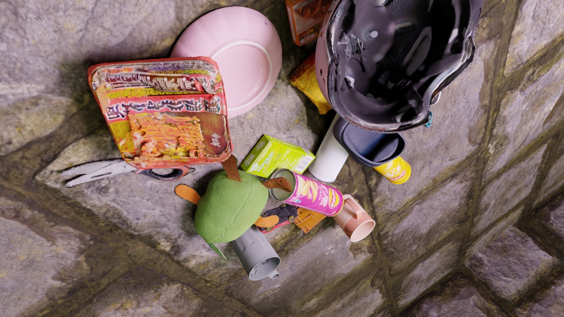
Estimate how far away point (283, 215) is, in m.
0.952
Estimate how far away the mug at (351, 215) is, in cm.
109.6
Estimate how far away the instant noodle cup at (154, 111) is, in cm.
56.3
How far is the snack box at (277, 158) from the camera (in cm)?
84.5
